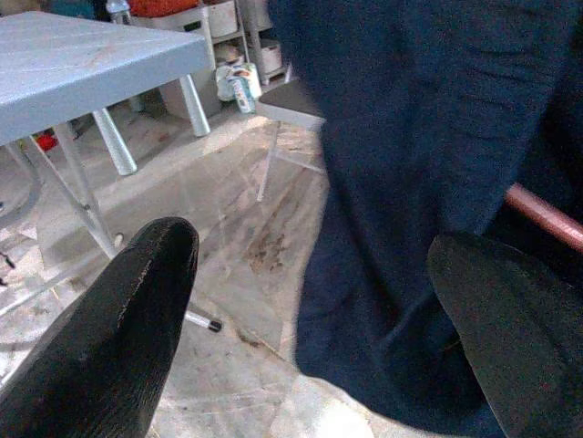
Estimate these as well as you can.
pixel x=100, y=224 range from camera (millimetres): 924
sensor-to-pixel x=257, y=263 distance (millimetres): 1153
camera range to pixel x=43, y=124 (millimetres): 446
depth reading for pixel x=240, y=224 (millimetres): 1302
